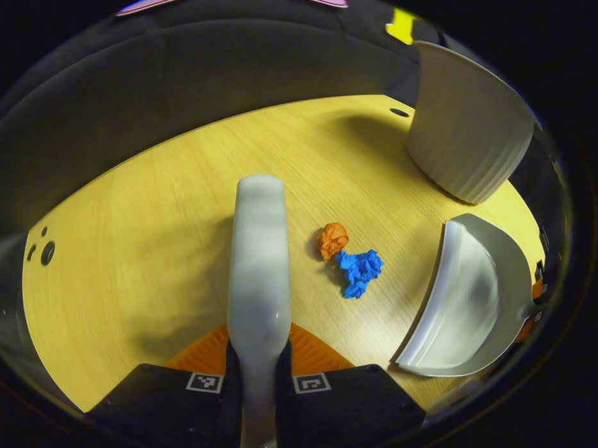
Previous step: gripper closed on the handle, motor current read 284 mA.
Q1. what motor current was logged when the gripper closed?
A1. 284 mA

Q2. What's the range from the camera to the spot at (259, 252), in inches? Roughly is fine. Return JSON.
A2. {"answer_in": 5}

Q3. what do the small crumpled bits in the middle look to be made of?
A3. crumpled paper

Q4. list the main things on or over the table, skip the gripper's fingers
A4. orange and blue crumpled pieces, grey dustpan-like scoop, ribbed grey bin, pale rounded handle

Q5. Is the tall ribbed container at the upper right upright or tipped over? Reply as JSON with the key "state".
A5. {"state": "upright"}

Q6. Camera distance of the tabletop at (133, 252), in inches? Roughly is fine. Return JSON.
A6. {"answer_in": 7}

